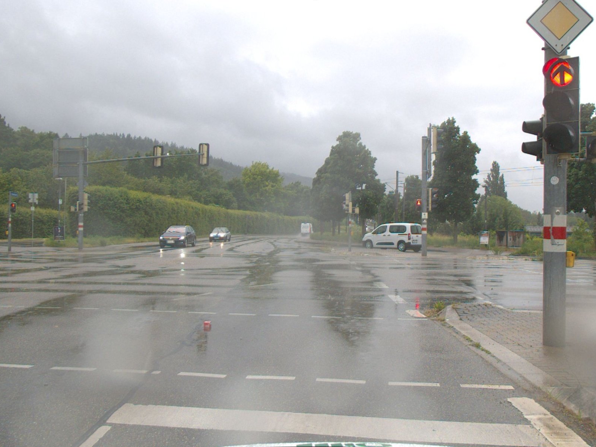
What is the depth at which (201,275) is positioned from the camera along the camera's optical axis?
1761 centimetres

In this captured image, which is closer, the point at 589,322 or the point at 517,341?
the point at 517,341

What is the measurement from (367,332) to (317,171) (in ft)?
186

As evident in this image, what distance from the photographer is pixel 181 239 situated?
41.8 meters

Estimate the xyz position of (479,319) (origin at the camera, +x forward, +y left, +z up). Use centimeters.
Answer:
(945, -287, -145)

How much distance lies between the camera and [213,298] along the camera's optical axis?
40.7ft

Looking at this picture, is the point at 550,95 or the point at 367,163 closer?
the point at 550,95

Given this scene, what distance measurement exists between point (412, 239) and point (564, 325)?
29859 mm

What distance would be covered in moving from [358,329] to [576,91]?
13.7ft

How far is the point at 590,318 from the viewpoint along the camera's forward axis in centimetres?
989

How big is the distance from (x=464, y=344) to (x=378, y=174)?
1880 inches

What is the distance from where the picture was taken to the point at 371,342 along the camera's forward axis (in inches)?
311

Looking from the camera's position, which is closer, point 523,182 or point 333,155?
point 523,182

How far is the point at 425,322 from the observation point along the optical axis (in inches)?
368

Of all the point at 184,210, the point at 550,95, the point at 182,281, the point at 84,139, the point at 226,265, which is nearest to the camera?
the point at 550,95

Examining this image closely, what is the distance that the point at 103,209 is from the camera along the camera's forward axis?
160 ft

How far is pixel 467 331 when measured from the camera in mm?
8529

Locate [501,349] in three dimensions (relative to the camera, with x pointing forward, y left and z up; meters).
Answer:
(7.37, -2.50, -1.48)

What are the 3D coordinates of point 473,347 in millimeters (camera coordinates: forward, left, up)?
(7453, -2190, -1476)

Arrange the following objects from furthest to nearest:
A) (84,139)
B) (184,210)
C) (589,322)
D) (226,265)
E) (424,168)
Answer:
(184,210) → (84,139) → (424,168) → (226,265) → (589,322)

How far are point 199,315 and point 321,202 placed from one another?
2131 inches

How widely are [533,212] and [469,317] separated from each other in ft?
8.53

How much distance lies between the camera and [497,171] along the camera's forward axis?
25.6 feet
